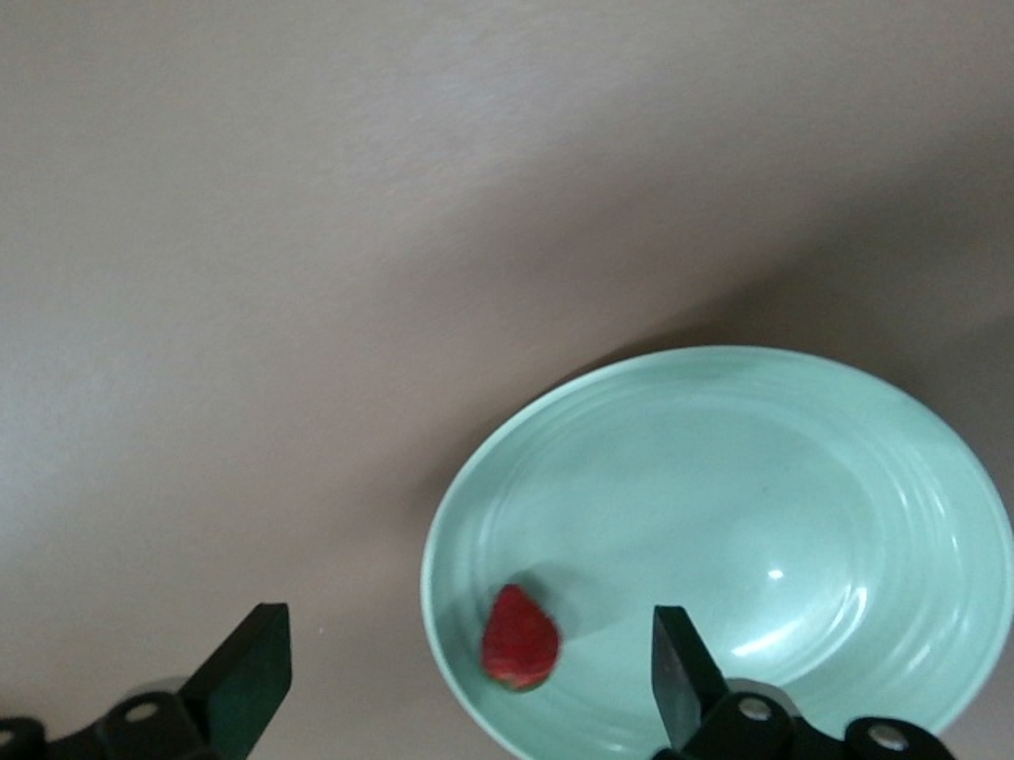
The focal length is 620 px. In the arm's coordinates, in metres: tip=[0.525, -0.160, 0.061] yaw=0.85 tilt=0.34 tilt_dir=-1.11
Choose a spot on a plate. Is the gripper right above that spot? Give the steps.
Plate: pixel (826, 491)
Going straight down, the gripper lands at: (505, 491)
Gap right in the image ≈ 0.111 m
Gap up in the image ≈ 0.003 m
Image right, in the arm's axes = (cos(yaw), sin(yaw)) = (cos(0.85), sin(0.85)) = (0.660, 0.751)
Image up, in the arm's axes = (-sin(yaw), cos(yaw)) = (-0.751, 0.660)
Move = gap right × image right + gap up × image up = 0.111 × (0.660, 0.751) + 0.003 × (-0.751, 0.660) = (0.071, 0.085) m
New position = tip + move = (0.525, -0.160) + (0.071, 0.085) = (0.596, -0.075) m
Length of the move = √(0.071² + 0.085²) = 0.111 m
Lined up (within 0.02 m)? 0.111 ≥ 0.02, so no
